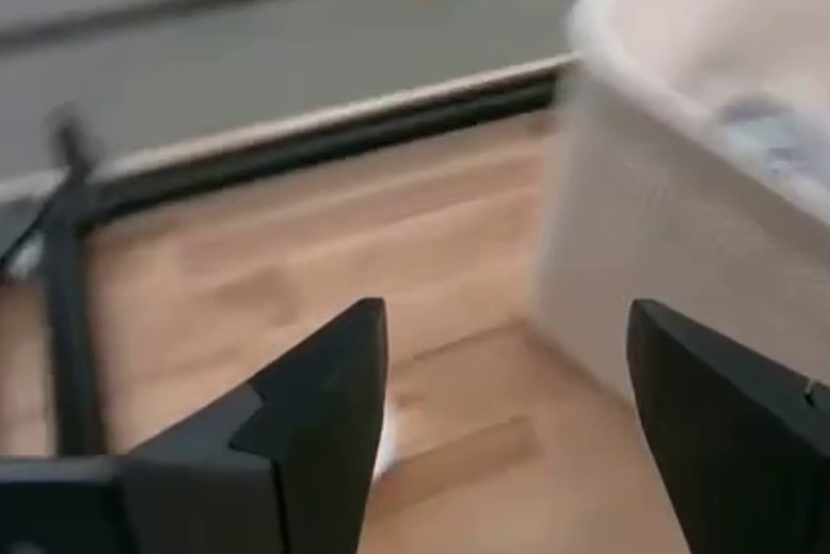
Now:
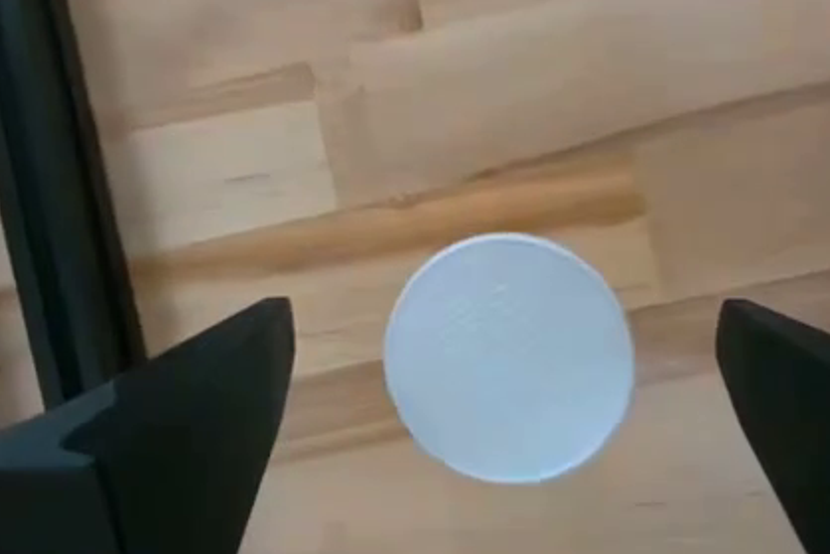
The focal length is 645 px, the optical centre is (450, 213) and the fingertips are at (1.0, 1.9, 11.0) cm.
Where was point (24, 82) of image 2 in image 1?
[74, 365]
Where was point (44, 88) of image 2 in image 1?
[85, 367]
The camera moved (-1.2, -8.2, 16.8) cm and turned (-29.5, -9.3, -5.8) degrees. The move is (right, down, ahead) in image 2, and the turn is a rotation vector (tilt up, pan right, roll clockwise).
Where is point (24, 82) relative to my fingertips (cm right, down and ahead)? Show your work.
Same point in image 1: (74, 365)
Lens distortion: small
With the camera's turn undone = (74, 365) rotated by (29.5, 9.3, 5.8) degrees = (201, -6)
Parallax in x = 201 − 24 = 177 px
Pixels from centre = 201 − 450 = -249 px
Depth = (focal length × move right − pixels from centre × move ahead) / parallax = (645 × (-1.2) − (-249) × 16.8) / 177 = (-774 − (-4183.2)) / 177 = 3409.2 / 177 = 19.3 cm
Right of the camera ≈ -12.9 cm
Down from the camera ≈ -4.0 cm
Offset = (right, down, depth) − fingertips = (-12.9, -4.0, 19.3) − (1.0, 1.9, 11.0) = (-13.9, -5.9, 8.3) cm
Between the fingers? no
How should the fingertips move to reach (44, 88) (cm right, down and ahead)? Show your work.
Same point in image 1: (85, 367)
Lens distortion: small
With the camera's turn undone = (85, 367) rotated by (29.5, 9.3, 5.8) degrees = (211, -3)
Parallax in x = 211 − 44 = 167 px
Pixels from centre = 211 − 450 = -239 px
Depth = (focal length × move right − pixels from centre × move ahead) / parallax = (645 × (-1.2) − (-239) × 16.8) / 167 = (-774 − (-4015.2)) / 167 = 3241.2 / 167 = 19.4 cm
Right of the camera = (x − centre x) × depth / focal length = (44 − 450) × 19.4 / 645 = -12.2 cm
Down from the camera = (y − centre y) × depth / focal length = (88 − 213) × 19.4 / 645 = -3.8 cm
Offset = (right, down, depth) − fingertips = (-12.2, -3.8, 19.4) − (1.0, 1.9, 11.0) = (-13.2, -5.7, 8.4) cm
Between the fingers? no
